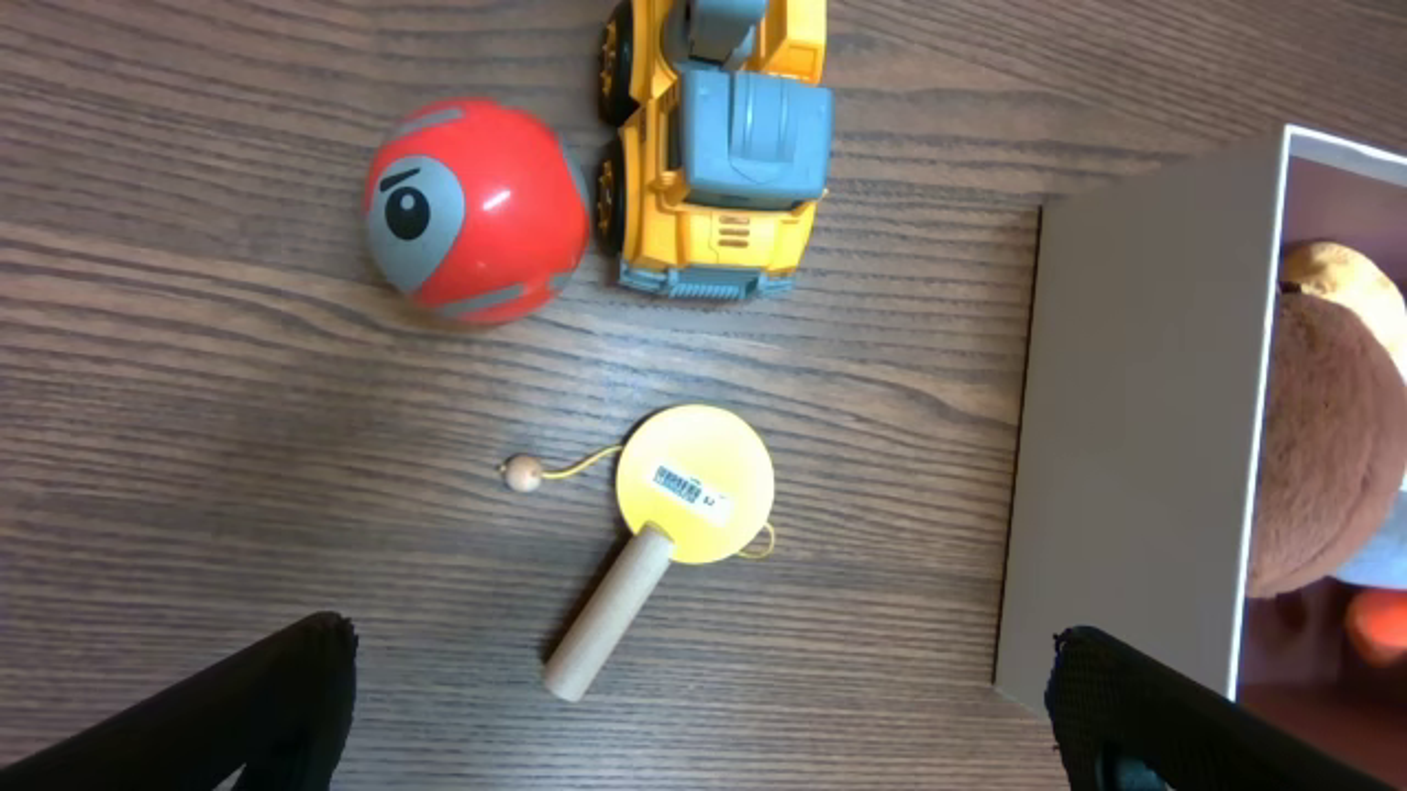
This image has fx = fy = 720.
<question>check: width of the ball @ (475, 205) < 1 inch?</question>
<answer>No</answer>
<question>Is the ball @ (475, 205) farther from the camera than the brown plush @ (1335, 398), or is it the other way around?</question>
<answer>I'd go with the brown plush.</answer>
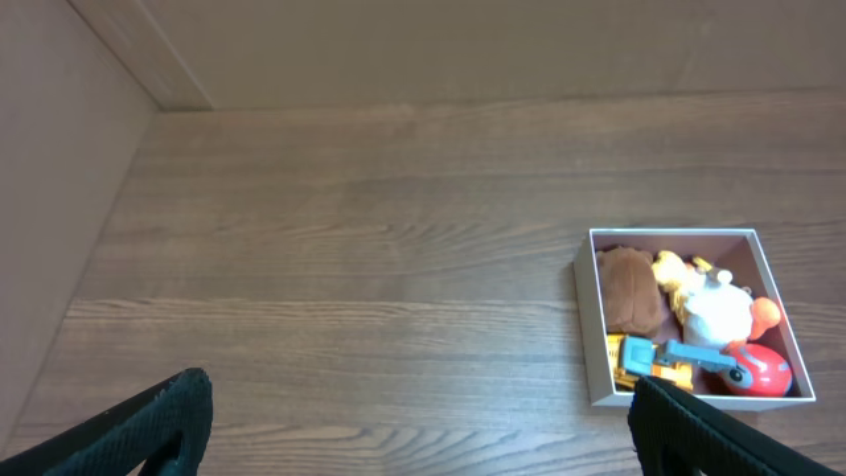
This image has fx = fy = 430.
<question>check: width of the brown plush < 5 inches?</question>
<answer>Yes</answer>
